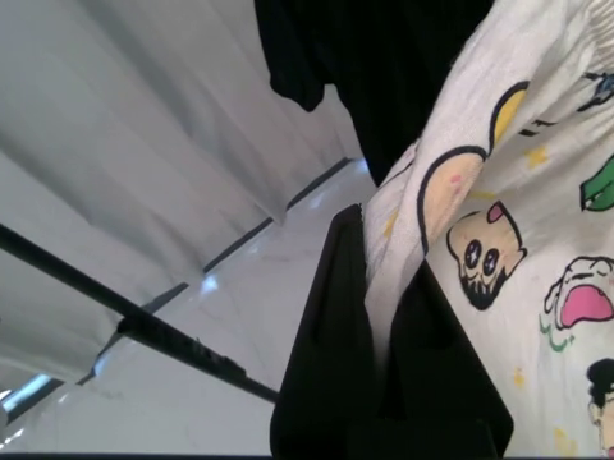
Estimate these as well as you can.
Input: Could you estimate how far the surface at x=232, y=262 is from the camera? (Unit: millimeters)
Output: ~1628 mm
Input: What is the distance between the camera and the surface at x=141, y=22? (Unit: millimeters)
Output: ~1112 mm
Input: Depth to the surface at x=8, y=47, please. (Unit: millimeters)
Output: ~1023 mm
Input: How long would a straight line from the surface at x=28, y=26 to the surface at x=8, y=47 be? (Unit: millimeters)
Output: ~72 mm
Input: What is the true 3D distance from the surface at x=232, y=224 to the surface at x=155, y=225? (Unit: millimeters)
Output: ~276 mm
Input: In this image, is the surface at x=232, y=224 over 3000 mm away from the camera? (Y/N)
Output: N
